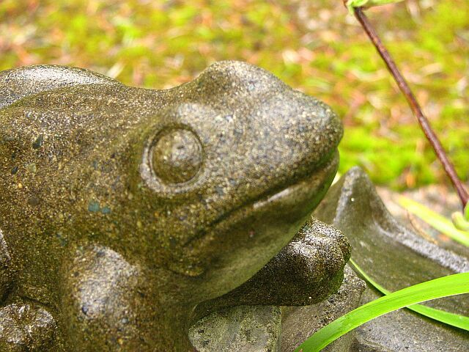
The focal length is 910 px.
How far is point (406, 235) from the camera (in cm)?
54.1
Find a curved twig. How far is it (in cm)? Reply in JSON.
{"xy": [413, 105], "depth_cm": 45.1}
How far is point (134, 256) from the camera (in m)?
0.344
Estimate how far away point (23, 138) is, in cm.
36.1
